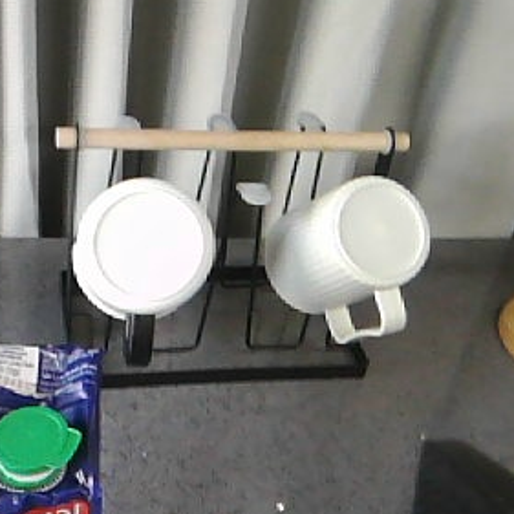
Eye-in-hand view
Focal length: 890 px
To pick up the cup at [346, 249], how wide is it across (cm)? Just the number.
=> 11.7
